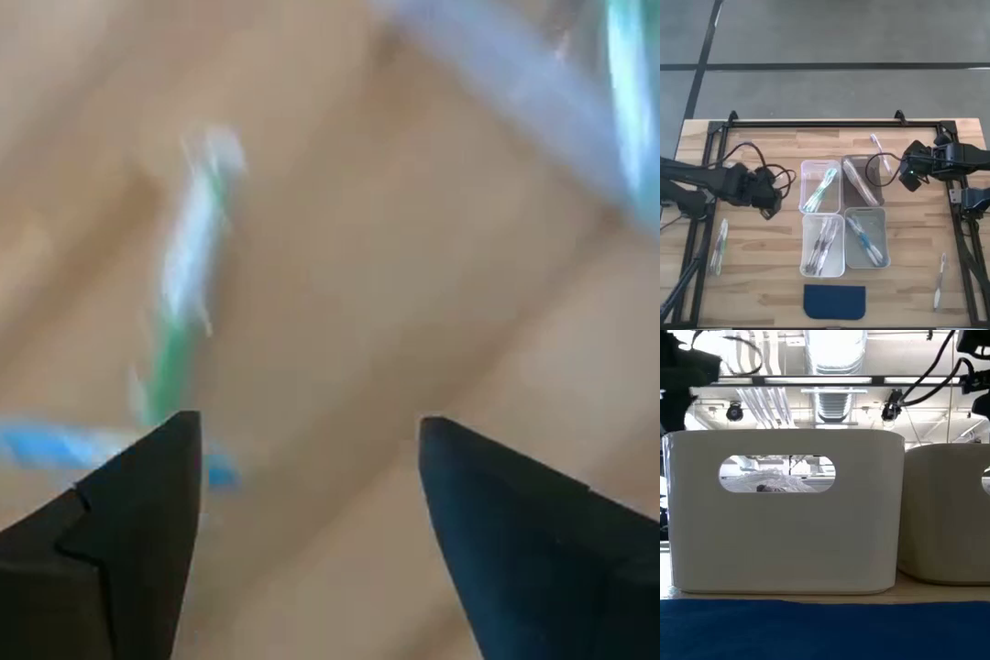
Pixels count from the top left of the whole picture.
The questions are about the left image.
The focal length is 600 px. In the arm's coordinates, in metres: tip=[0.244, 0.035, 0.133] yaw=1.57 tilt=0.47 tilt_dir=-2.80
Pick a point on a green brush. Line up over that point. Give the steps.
Green brush: pixel (183, 275)
Where the gripper would land: (341, 412)
Offset right in the image ≈ -0.064 m
Offset up in the image ≈ 0.058 m
Image right, in the arm's axes = (cos(yaw), sin(yaw)) = (cos(1.57), sin(1.57)) = (0.001, 1.000)
Image up, in the arm's axes = (-sin(yaw), cos(yaw)) = (-1.000, 0.001)
Move = offset right * image right + offset up * image up = -0.064 * (0.001, 1.000) + 0.058 * (-1.000, 0.001) = (-0.058, -0.064) m
Goal = tip + move = (0.244, 0.035) + (-0.058, -0.064) = (0.186, -0.029) m
Length of the move = sqrt((-0.058)^2 + (-0.064)^2) = 0.086 m
Lined up already (within 0.02 m)? 0.086 >= 0.02, so no
